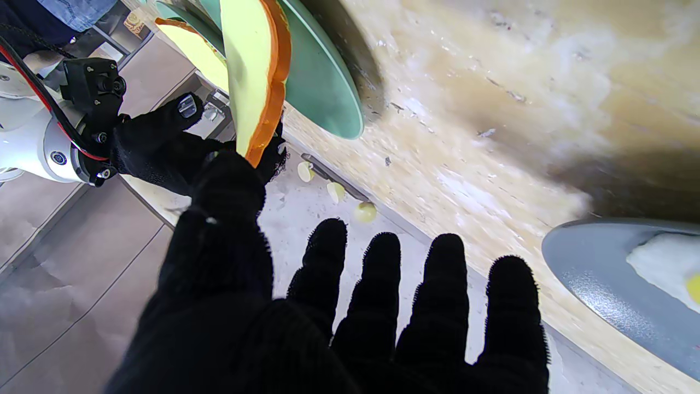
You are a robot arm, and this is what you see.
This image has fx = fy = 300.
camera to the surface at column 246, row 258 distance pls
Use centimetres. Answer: 7.2 centimetres
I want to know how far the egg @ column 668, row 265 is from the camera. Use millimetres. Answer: 133 millimetres
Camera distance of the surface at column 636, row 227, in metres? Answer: 0.126 metres
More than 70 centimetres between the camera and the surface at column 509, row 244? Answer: No
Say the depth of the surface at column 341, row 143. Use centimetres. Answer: 40.8 centimetres
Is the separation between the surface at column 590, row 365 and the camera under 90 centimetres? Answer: Yes
